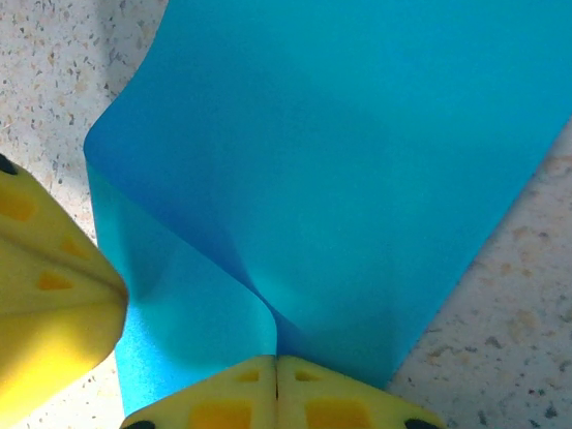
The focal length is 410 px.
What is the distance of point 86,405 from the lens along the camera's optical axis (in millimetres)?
132

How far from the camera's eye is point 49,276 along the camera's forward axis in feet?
0.211

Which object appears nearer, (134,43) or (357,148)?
(357,148)

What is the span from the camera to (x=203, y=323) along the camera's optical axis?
10.2cm

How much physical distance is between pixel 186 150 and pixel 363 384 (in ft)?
0.230

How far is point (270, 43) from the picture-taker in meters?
0.092

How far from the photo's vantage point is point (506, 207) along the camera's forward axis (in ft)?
0.232

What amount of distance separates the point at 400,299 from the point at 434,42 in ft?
0.158

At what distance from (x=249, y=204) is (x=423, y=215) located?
0.129ft

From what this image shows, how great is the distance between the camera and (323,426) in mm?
72

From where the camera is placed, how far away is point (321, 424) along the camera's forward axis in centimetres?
7.2

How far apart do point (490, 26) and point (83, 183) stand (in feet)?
0.393

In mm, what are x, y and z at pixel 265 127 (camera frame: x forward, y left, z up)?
(94, 5, 20)

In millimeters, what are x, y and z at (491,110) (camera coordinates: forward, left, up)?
(71, -35, 18)

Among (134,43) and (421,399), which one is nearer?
(421,399)

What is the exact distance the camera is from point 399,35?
78 mm

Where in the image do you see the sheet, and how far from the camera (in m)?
(354, 159), 0.083 m
